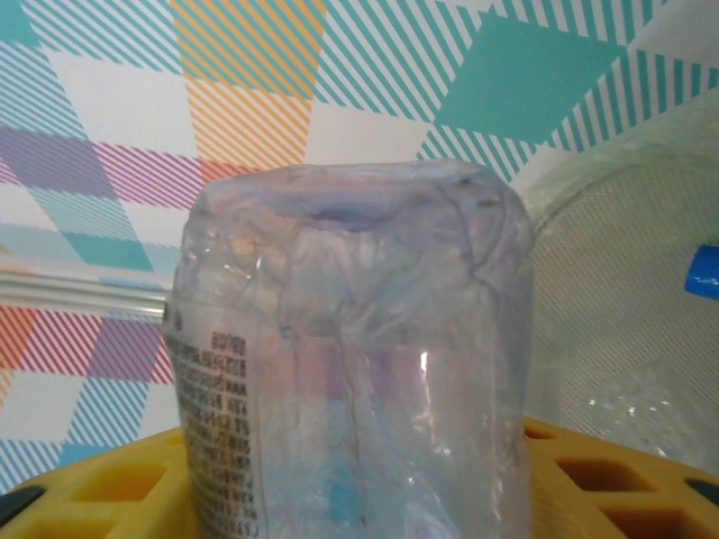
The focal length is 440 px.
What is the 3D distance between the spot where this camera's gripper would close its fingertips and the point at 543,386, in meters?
0.265

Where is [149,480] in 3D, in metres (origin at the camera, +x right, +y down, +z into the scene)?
(-0.033, 0.033, 0.070)

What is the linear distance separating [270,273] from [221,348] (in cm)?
1.2

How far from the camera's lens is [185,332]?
63mm

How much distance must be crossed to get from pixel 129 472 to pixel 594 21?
0.973ft

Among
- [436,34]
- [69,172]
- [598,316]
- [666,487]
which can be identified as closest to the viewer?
[666,487]

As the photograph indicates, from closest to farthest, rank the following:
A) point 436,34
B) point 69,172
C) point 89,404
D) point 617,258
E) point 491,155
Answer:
1. point 436,34
2. point 617,258
3. point 491,155
4. point 69,172
5. point 89,404

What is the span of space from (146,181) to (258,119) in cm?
14.8

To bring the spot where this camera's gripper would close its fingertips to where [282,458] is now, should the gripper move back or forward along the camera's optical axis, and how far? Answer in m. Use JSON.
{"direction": "back", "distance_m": 0.034}

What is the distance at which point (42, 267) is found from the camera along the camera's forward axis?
23.73 inches

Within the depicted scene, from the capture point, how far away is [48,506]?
0.191 ft

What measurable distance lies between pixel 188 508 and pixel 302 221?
0.145 feet

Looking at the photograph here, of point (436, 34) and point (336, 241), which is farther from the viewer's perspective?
point (436, 34)

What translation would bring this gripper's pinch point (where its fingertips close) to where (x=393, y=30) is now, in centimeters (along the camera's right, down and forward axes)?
(2.1, -17.5, 16.3)

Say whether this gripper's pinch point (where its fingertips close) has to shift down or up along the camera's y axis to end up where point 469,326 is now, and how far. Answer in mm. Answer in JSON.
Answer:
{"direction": "up", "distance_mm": 27}

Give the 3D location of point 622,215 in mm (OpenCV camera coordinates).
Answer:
(150, -31, 245)

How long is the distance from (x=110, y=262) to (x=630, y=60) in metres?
0.588

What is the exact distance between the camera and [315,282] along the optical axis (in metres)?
0.062

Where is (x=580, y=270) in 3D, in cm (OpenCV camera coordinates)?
(14.8, -0.1, 28.8)

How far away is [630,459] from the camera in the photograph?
0.068 metres

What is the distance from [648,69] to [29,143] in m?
0.464

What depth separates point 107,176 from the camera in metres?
0.403

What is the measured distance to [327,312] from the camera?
0.199 ft

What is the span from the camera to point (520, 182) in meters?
0.375

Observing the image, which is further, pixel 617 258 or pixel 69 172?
pixel 69 172

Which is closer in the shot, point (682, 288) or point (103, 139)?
point (682, 288)

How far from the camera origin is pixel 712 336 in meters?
0.294
